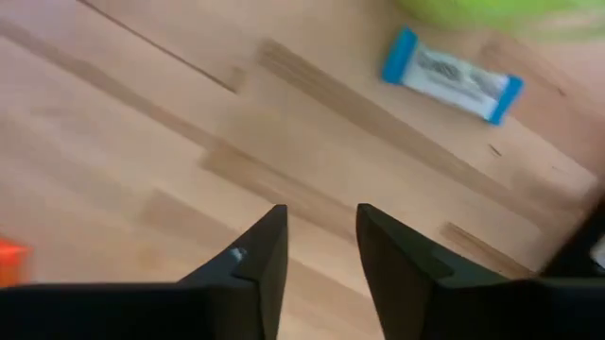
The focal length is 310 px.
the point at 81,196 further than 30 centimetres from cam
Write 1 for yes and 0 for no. 0
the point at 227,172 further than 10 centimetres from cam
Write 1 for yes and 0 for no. 1
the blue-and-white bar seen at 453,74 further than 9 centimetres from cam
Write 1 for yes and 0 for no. 1
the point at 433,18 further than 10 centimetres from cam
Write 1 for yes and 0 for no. 1
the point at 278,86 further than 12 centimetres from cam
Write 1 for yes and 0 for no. 1
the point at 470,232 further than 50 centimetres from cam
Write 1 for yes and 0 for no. 0
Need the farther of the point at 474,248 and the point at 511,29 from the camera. The point at 474,248
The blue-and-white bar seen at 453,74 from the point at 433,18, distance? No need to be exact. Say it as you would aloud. Four centimetres
